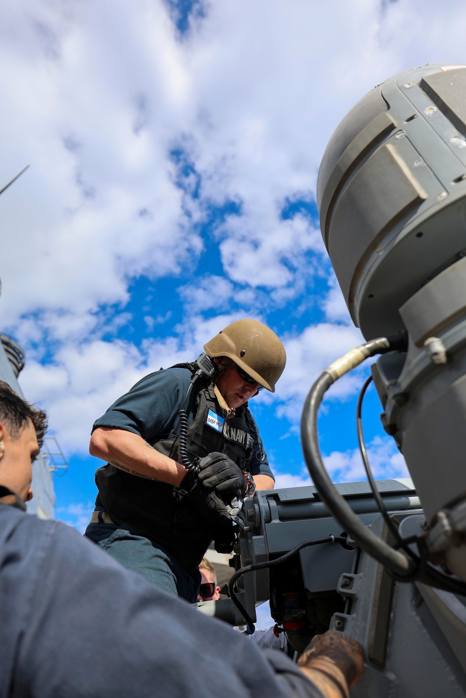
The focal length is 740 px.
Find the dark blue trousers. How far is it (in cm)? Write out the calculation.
Position in the image: (145, 558)
Edge pixels: (92, 523), (196, 593)
Size in pixels = √((196 − 92)² + (593 − 523)²) = 125 px
Physical size ≈ 37.3 cm
Distance = focal length × physical size ÷ size in pixels = 740 × 37.3 ÷ 125 = 220.8 cm
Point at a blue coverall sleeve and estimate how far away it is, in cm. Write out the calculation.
Position in the image: (149, 405)
Edge pixels: (93, 431), (191, 375)
Size in pixels = √((191 − 93)² + (431 − 375)²) = 113 px
Physical size ≈ 35.1 cm
Distance = focal length × physical size ÷ size in pixels = 740 × 35.1 ÷ 113 = 229.9 cm
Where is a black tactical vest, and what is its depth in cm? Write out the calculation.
Position in the image: (163, 496)
Edge pixels: (142, 533), (242, 406)
Size in pixels = √((242 − 142)² + (533 − 406)²) = 162 px
Physical size ≈ 50.1 cm
Distance = focal length × physical size ÷ size in pixels = 740 × 50.1 ÷ 162 = 228.9 cm
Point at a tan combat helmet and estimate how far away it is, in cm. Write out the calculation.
Position in the image: (250, 350)
Edge pixels: (219, 332), (282, 369)
Size in pixels = √((282 − 219)² + (369 − 332)²) = 73 px
Physical size ≈ 25.8 cm
Distance = focal length × physical size ÷ size in pixels = 740 × 25.8 ÷ 73 = 261.5 cm
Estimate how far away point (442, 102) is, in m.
1.495
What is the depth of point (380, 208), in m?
1.465
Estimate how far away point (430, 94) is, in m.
1.519
